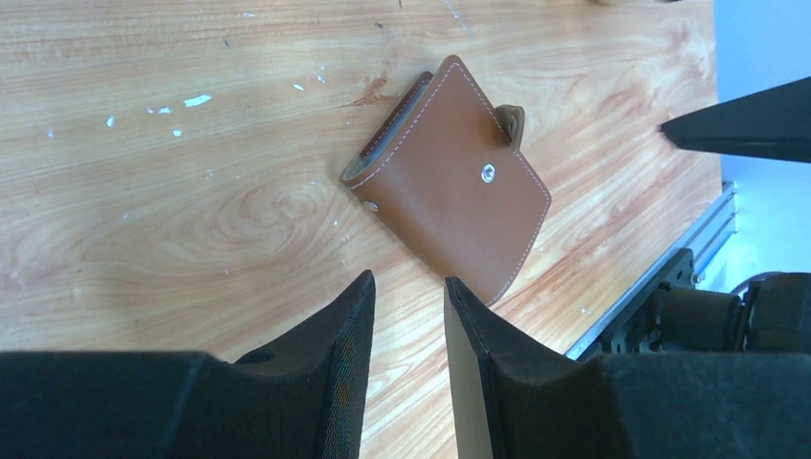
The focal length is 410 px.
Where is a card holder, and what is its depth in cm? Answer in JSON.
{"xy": [440, 174], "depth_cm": 18.2}
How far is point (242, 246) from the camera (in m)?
0.15
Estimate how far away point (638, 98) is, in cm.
35.9
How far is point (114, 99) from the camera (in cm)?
12.5
